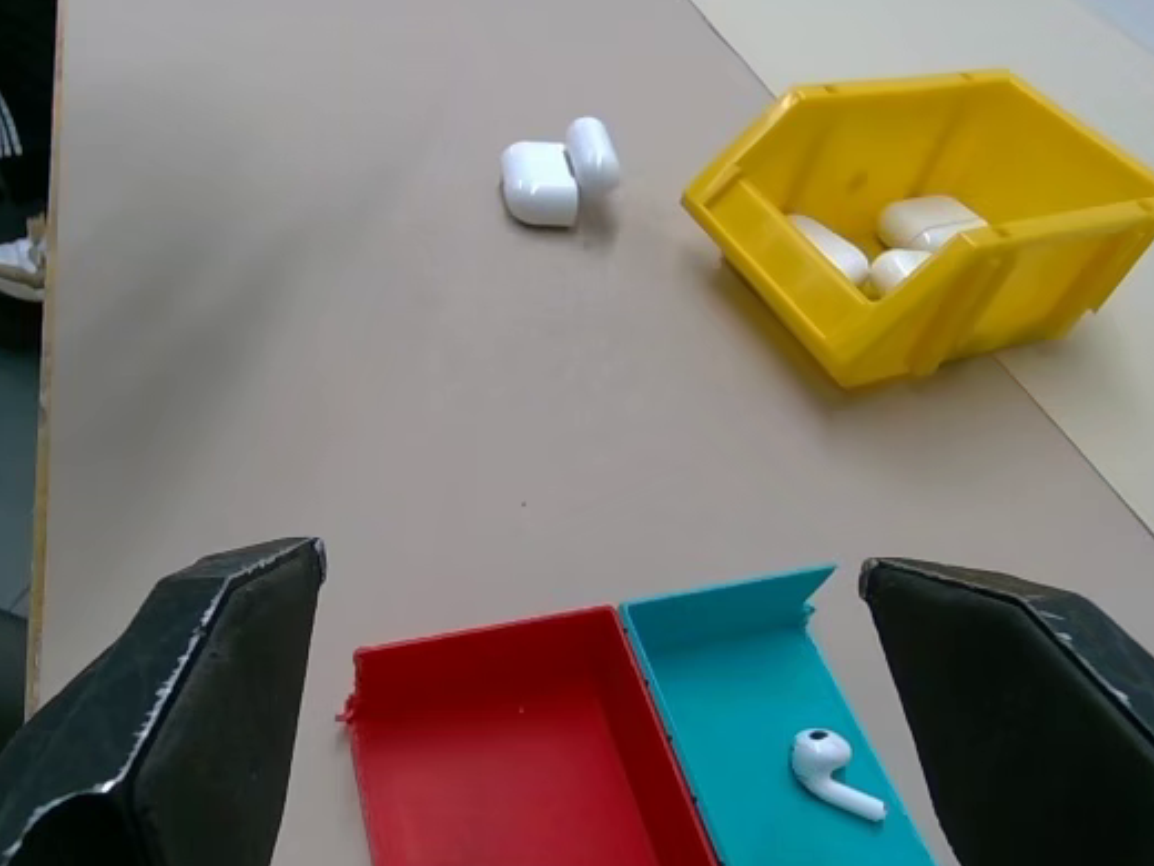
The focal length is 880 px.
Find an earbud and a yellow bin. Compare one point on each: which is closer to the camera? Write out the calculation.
Earbud: at (822, 751), depth ≈ 23.9 cm
Yellow bin: at (955, 145), depth ≈ 42.8 cm
Comparison: 23.9 < 42.8
Closer: earbud
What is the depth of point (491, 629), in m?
0.22
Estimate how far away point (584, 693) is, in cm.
24.7
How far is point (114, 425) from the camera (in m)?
0.29
